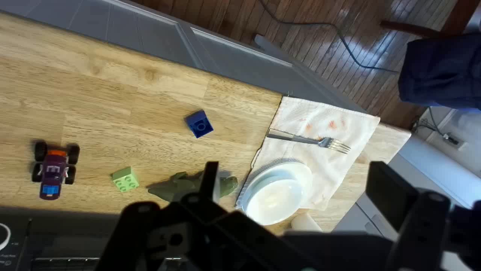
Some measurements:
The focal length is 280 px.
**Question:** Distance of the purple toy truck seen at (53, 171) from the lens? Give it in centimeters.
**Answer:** 39.1 cm

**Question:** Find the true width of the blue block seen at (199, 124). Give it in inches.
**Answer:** 1.3 in

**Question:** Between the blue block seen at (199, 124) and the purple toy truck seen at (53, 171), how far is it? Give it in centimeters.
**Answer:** 21.7 cm

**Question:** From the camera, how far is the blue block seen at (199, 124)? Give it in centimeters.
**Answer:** 44.6 cm

